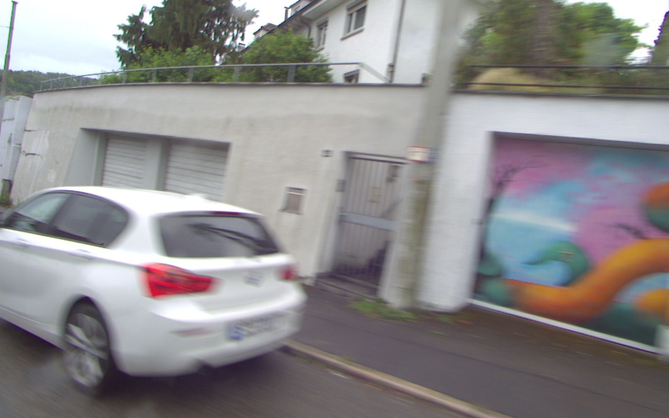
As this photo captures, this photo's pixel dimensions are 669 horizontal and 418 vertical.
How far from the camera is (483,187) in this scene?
6205 millimetres

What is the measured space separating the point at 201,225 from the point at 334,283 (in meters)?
4.12

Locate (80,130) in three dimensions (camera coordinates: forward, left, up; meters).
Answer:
(12.85, 7.23, 2.14)

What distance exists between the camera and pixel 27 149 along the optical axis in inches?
636

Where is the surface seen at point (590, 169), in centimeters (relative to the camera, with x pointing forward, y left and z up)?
(579, -334, 49)

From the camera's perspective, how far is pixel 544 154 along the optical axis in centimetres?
610

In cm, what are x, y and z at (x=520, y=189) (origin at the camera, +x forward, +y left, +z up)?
(623, -261, 26)

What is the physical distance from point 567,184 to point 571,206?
283 mm

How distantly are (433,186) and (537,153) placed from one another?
5.05ft

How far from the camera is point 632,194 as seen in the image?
5.53 metres

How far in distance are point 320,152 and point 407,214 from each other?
195cm

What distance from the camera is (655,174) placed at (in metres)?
5.45

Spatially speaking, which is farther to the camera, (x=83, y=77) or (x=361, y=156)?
(x=83, y=77)

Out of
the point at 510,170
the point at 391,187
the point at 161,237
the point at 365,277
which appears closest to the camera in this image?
the point at 161,237

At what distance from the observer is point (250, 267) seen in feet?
11.1

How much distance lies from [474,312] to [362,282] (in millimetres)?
2199

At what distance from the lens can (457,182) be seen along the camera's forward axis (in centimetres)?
633

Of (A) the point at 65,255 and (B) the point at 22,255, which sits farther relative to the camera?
(B) the point at 22,255

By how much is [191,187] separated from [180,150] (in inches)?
40.4

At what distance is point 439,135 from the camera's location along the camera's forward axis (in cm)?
593

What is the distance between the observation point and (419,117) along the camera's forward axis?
673 cm

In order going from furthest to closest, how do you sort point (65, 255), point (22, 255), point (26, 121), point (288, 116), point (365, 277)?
point (26, 121)
point (288, 116)
point (365, 277)
point (22, 255)
point (65, 255)

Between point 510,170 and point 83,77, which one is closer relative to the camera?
point 510,170
